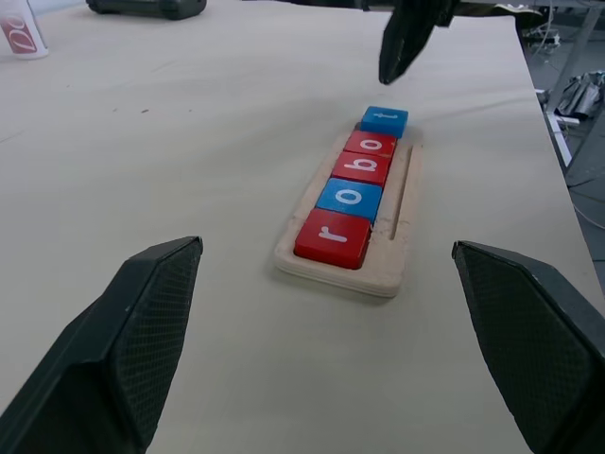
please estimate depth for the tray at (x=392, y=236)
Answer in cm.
19.1 cm
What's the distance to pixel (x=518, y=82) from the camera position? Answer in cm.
38.5 cm
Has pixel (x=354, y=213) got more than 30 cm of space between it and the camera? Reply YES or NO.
NO
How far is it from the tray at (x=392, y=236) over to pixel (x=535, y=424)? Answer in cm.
12.7 cm
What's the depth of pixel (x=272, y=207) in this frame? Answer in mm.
218 mm
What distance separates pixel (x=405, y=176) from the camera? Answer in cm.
23.8 cm
